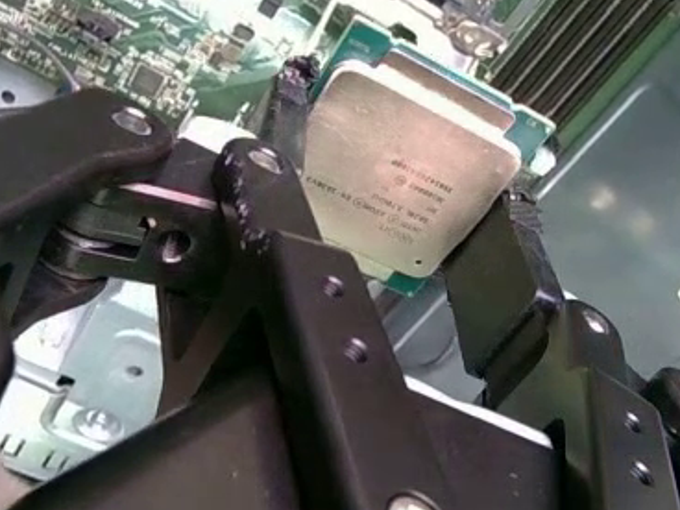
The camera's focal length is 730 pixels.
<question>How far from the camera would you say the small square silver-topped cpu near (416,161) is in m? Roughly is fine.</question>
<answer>0.14</answer>
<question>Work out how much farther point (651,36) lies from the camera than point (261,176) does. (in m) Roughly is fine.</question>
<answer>0.17</answer>
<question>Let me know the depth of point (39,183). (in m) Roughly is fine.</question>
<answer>0.08</answer>
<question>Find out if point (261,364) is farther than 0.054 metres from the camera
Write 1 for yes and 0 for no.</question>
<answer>1</answer>
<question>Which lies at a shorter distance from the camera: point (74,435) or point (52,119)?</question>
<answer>point (52,119)</answer>
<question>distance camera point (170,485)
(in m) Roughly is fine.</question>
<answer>0.06</answer>
